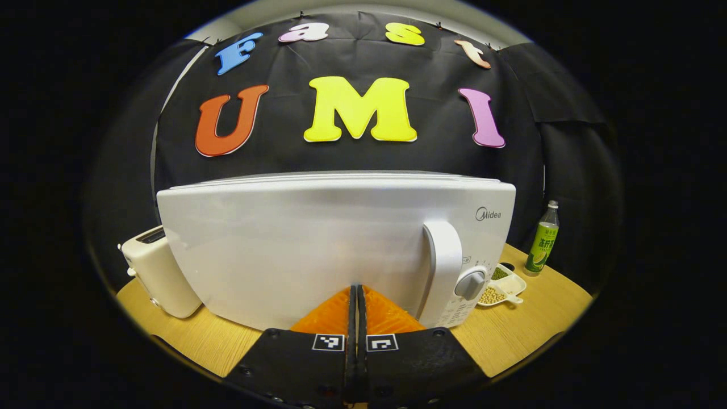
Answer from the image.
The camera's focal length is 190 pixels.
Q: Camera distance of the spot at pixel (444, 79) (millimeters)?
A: 473 mm.
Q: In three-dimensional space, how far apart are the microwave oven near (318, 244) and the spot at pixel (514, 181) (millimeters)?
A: 761 mm.
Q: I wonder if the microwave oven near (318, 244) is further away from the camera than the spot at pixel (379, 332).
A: Yes.
